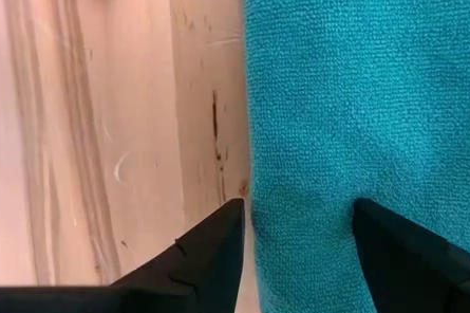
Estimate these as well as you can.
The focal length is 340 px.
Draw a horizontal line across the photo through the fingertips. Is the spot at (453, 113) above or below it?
The spot at (453, 113) appears above the fingertips in the photo.

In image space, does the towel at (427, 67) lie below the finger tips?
No.

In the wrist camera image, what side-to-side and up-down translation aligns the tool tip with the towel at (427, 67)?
The gripper is lined up with the towel once it moves 3.8 centimetres to the right and 4.5 centimetres up.

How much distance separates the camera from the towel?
Looking through the camera, the towel is about 10.5 centimetres away.

